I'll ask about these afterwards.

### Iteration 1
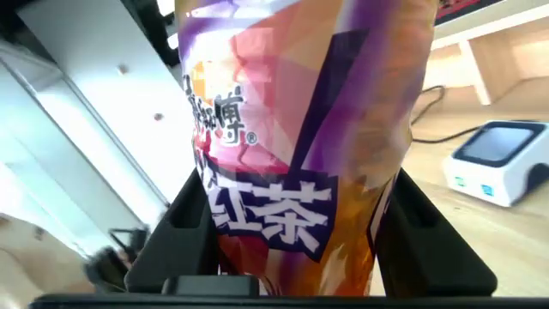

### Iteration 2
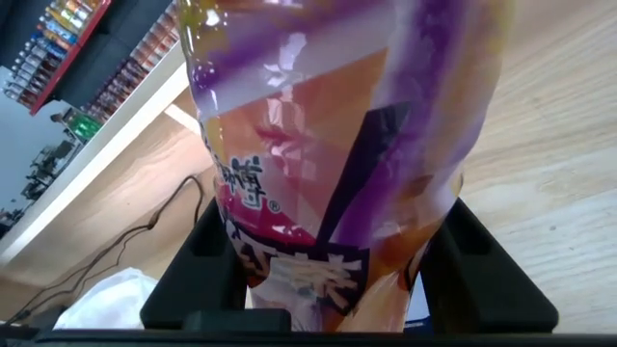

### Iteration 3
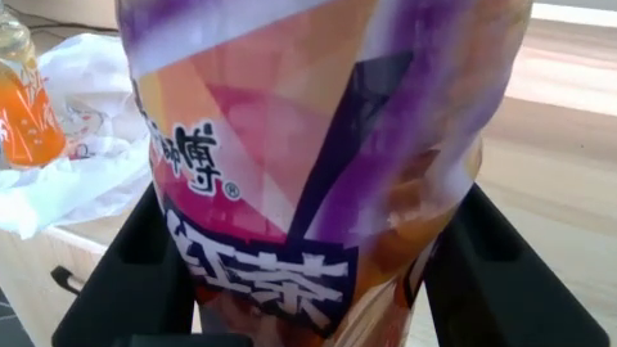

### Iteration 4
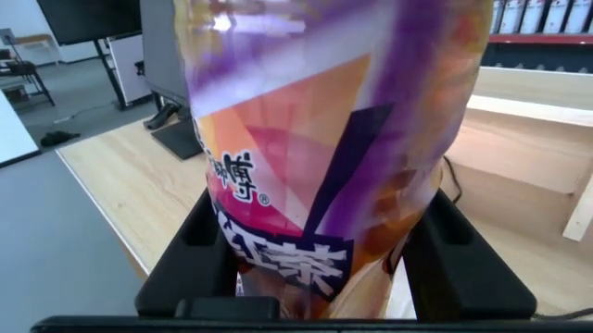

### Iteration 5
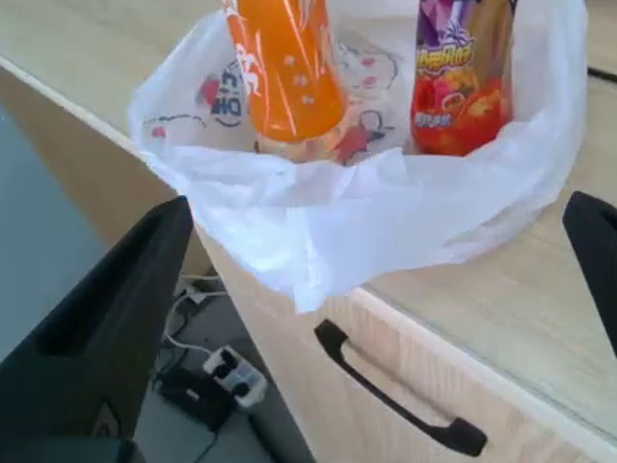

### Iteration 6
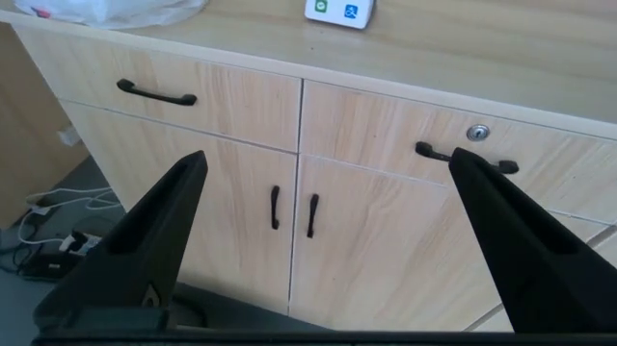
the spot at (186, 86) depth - 44.4 centimetres
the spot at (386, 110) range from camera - 39.6 centimetres
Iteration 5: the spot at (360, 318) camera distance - 29.8 centimetres
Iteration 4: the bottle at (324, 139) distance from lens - 5.7 centimetres
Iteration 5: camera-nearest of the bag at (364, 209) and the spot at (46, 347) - the spot at (46, 347)
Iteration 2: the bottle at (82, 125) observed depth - 222.8 centimetres
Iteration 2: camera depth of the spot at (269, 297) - 8.5 centimetres
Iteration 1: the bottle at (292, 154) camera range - 6.2 centimetres
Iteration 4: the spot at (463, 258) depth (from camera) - 7.3 centimetres
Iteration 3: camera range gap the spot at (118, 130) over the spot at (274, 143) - 48.7 centimetres
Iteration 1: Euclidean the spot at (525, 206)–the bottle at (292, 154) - 44.2 centimetres
